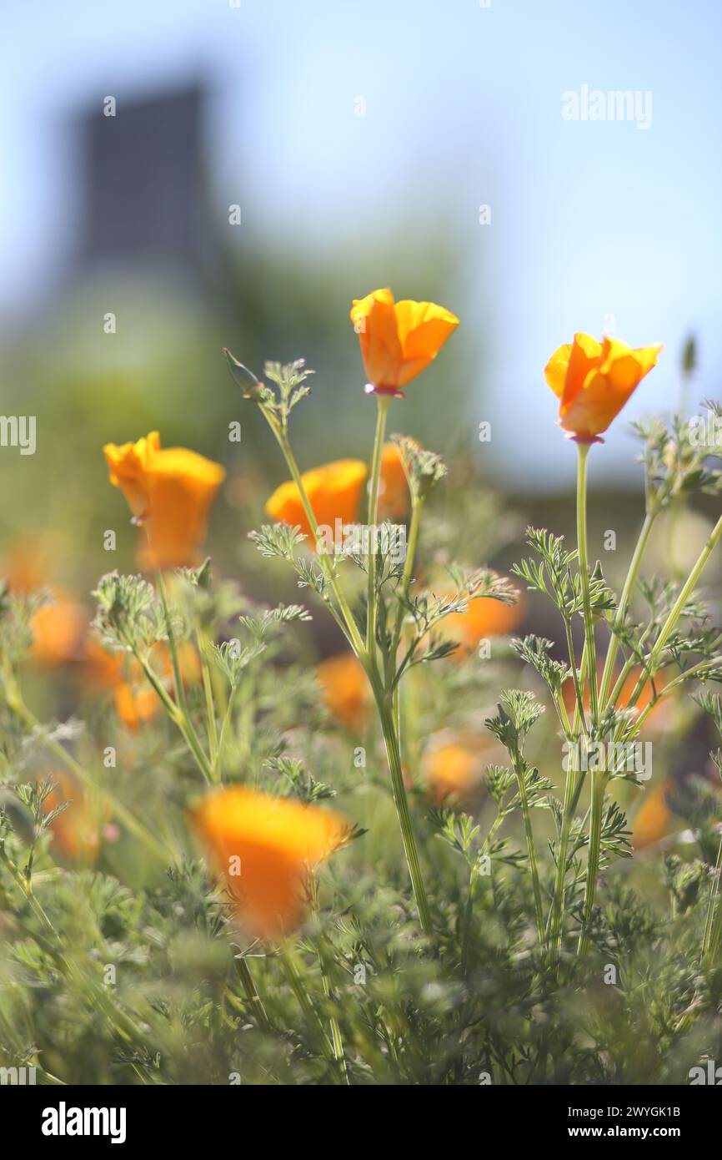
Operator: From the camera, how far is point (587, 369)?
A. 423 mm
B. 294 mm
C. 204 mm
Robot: A.
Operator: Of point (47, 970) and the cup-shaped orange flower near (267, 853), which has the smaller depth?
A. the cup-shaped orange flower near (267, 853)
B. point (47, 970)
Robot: A.
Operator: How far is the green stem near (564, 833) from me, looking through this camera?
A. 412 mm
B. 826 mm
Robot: A.
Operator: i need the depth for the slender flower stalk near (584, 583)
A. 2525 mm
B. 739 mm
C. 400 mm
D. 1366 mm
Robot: C.
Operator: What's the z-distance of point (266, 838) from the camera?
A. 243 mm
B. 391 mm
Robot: B.
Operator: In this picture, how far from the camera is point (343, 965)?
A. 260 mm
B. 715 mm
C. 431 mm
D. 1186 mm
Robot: C.
